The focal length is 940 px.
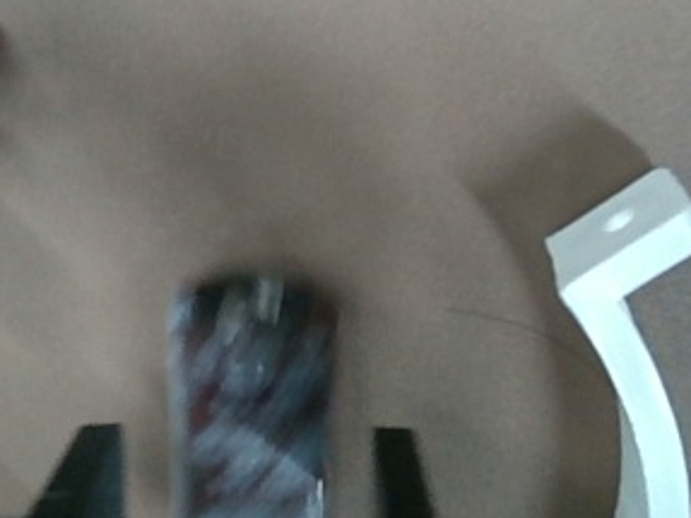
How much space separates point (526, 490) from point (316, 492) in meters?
0.05

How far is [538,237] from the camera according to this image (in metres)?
0.18

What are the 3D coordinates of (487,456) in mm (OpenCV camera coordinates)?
(28, 39, 195)

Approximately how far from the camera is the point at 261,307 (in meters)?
0.18

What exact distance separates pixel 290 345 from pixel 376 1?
0.212 ft

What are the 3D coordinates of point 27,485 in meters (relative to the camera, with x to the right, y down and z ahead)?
(-0.068, 0.048, 0.203)

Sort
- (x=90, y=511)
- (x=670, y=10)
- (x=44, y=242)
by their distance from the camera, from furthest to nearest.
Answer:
(x=44, y=242) > (x=670, y=10) > (x=90, y=511)

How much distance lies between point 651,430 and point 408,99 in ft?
0.23

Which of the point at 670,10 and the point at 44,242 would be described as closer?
the point at 670,10

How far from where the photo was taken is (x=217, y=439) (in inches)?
6.74

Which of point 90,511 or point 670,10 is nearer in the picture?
point 90,511

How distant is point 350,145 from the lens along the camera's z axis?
17.5 cm

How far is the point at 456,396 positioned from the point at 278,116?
66 mm

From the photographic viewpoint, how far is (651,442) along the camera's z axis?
166 millimetres

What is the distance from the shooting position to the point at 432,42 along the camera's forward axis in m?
0.17

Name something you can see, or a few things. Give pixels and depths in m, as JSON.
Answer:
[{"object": "capacitor", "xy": [251, 449], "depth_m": 0.172}]

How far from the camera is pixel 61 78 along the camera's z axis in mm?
173

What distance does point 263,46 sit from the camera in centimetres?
16.9
